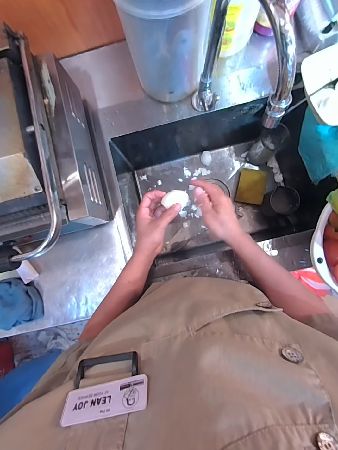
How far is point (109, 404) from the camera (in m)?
0.197
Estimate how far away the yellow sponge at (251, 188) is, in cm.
68.5
